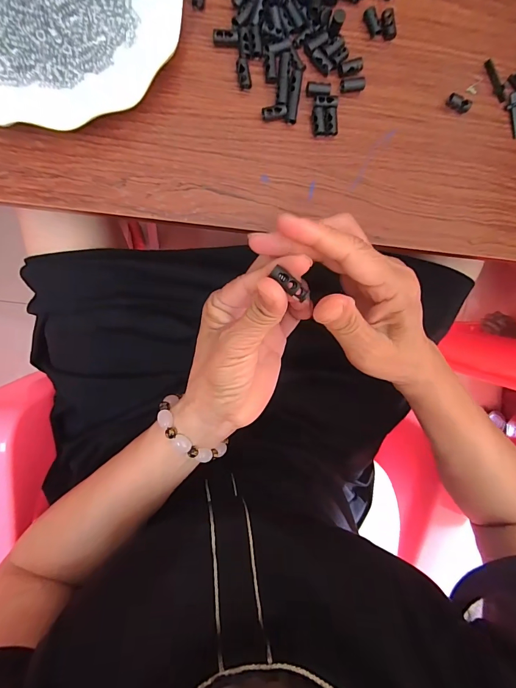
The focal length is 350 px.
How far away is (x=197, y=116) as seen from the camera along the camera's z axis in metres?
0.272

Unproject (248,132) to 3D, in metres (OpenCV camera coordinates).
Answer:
(-0.007, -0.166, 0.279)

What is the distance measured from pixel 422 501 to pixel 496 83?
0.400 meters

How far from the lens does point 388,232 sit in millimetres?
302

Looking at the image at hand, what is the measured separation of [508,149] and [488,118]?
0.105 feet

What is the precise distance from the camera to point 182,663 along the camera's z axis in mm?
186

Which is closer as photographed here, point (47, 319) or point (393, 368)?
point (393, 368)

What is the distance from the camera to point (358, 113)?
287mm

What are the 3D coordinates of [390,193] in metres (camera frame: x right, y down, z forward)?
(0.111, -0.127, 0.299)

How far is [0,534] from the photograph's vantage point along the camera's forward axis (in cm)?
31.4

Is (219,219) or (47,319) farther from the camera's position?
(47,319)

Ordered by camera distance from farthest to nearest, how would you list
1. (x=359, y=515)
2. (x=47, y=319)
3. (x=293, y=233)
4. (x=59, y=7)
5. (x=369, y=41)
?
(x=359, y=515) > (x=47, y=319) > (x=369, y=41) > (x=59, y=7) > (x=293, y=233)

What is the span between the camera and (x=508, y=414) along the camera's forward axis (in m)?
0.905

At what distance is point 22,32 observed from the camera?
238mm

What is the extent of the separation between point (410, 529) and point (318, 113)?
0.428m

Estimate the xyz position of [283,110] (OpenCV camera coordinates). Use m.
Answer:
(0.019, -0.180, 0.272)

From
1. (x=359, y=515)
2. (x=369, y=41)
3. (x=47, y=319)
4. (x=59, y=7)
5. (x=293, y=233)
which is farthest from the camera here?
(x=359, y=515)

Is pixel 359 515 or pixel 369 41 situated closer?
pixel 369 41

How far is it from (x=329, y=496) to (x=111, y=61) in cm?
42.0

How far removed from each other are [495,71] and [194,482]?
17.10 inches

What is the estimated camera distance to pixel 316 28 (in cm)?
27.1

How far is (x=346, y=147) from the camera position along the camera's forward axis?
11.38 inches

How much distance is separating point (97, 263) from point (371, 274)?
0.268 meters
